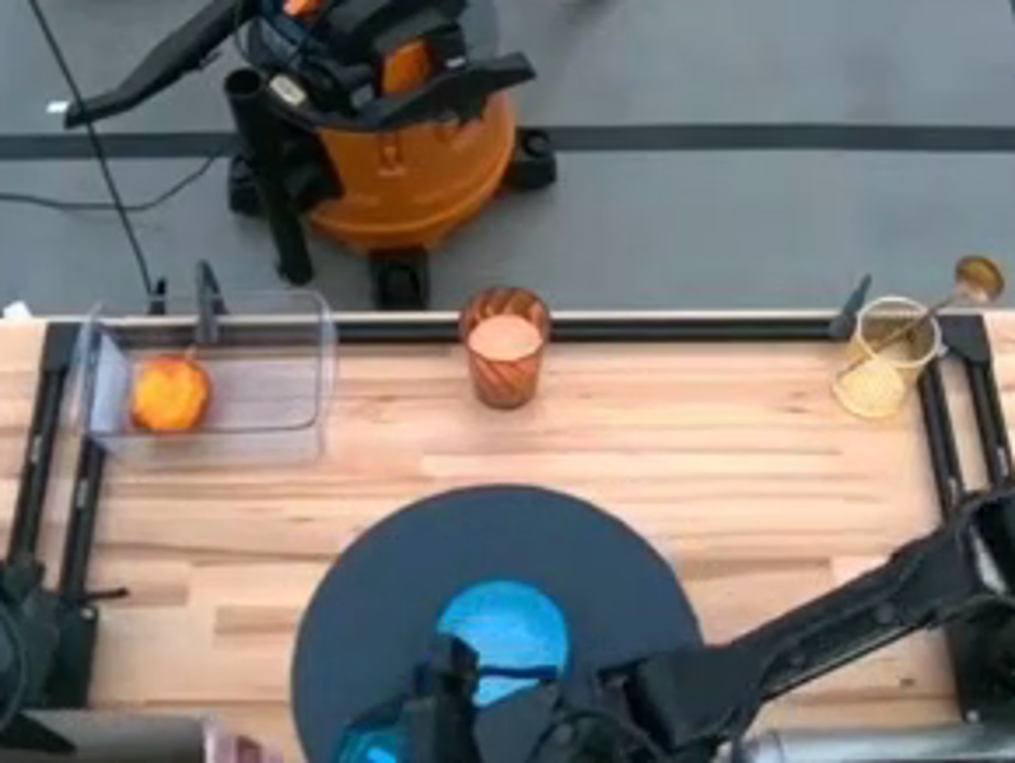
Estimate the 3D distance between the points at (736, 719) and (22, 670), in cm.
42.5
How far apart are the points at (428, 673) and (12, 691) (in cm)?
29.0
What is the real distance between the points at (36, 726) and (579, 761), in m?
0.335
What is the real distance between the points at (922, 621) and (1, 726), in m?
0.550
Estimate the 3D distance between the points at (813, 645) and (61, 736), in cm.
47.6
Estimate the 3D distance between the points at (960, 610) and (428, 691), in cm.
36.2
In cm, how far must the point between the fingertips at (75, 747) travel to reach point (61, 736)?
2.0
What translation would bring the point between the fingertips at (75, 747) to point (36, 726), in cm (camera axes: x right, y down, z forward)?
-1.0, -2.1, -3.5
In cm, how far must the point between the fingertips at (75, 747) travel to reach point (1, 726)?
7.4
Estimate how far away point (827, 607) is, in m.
0.691
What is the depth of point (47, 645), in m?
0.631
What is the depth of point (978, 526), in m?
0.716
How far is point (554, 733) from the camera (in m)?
0.668
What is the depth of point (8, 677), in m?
0.606
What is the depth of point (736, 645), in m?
0.715
